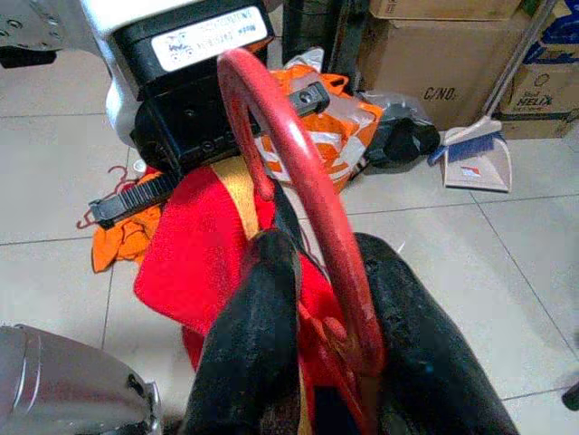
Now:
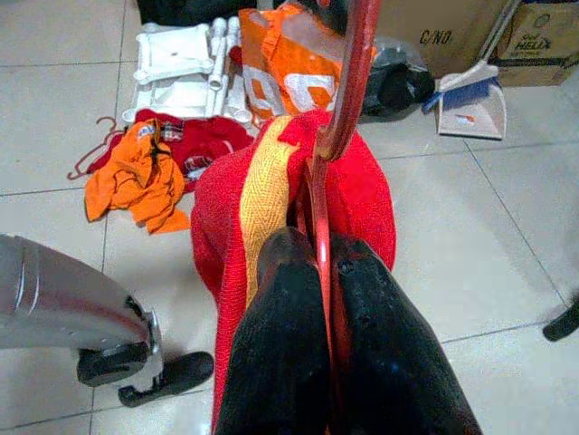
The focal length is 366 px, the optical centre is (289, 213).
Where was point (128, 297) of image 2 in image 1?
[130, 376]
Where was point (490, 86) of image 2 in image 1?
[494, 140]
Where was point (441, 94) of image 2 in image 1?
[446, 147]
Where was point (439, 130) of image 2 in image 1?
[445, 181]
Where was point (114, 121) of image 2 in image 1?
[125, 171]
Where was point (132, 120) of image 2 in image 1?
[143, 171]
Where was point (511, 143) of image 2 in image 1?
[517, 195]
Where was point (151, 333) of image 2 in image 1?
[151, 408]
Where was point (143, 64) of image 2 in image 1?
hidden
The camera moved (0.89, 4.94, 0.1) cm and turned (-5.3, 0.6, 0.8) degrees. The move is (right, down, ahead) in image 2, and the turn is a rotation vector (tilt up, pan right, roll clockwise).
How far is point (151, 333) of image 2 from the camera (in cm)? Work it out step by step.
Match in image 1: (151, 408)
Lens distortion: small
With the camera's turn undone = (151, 408) rotated by (5.3, -0.6, -0.8) degrees = (155, 369)
Disparity in y = 369 - 333 = 36 px
Pixels from centre = 369 - 213 = 156 px
Depth = (focal length × move down - pixels from centre × move ahead) / disparity = (366 × 4.94 - 156 × 0.1) / 36 = (1808.04 - 15.6) / 36 = 1792.44 / 36 = 49.8 cm
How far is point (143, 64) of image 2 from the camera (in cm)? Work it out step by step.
Match in image 1: hidden, so can't triangulate
Depth by eye ≈ 118.0 cm
